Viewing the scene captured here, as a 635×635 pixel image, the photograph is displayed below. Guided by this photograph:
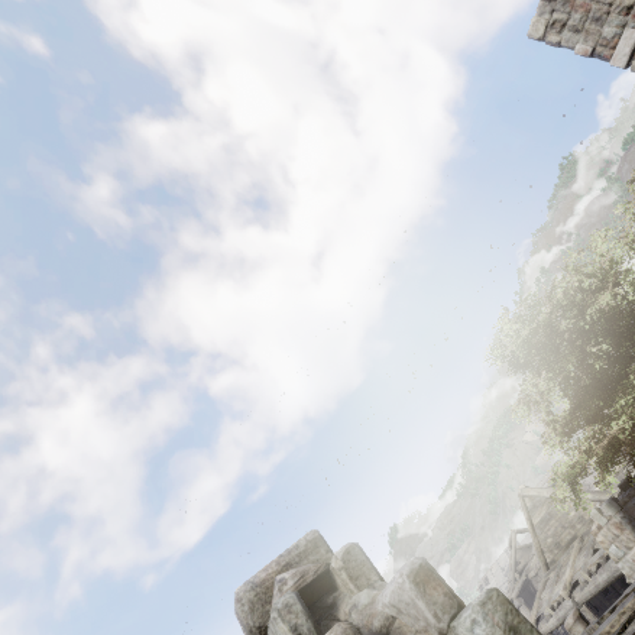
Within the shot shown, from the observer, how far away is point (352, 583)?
312 cm

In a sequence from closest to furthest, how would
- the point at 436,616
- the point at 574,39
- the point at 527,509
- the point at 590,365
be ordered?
the point at 436,616, the point at 574,39, the point at 590,365, the point at 527,509

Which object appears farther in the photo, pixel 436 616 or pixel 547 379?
pixel 547 379

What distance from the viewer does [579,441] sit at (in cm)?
1151

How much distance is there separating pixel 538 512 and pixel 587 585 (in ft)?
13.7

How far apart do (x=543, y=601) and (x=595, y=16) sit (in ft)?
78.9

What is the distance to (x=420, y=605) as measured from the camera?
2407 mm

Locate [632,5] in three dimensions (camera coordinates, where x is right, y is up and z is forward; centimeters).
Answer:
(631, 623, 832)

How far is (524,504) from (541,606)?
187 inches

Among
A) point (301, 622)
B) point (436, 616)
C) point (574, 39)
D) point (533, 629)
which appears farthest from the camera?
point (574, 39)

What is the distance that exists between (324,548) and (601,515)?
1254 cm

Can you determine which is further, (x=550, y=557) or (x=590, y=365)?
(x=550, y=557)

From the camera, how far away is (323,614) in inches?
124

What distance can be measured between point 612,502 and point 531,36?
40.4 ft

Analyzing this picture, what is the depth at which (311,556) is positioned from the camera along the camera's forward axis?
12.5ft

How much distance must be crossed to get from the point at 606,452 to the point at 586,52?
9.13 meters

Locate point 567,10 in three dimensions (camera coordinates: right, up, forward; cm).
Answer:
(551, 670, 930)

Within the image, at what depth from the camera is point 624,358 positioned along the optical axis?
1127 cm

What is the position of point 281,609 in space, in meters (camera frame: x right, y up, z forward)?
(-0.19, -1.80, 2.96)

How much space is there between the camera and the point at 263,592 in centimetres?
365

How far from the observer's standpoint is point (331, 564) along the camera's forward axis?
323 centimetres

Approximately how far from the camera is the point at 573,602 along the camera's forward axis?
1810cm
